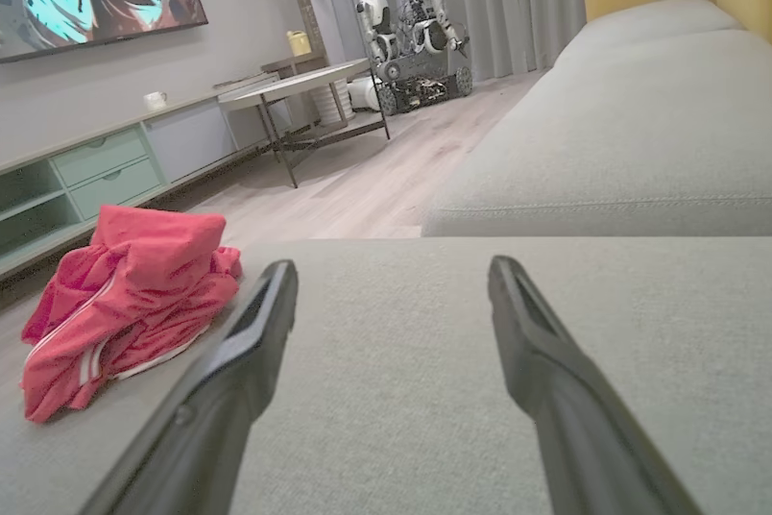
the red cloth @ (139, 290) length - 21.1 cm
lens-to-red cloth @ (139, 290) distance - 38.0 cm
